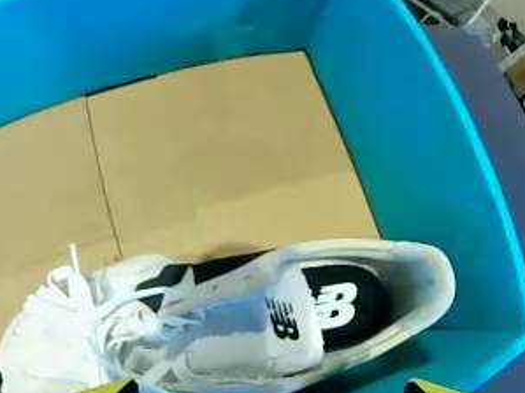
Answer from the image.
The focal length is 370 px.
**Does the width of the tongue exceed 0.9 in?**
Yes

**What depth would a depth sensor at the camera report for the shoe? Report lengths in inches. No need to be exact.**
7 in

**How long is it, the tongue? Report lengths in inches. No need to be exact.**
3 in

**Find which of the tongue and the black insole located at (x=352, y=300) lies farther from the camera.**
The black insole

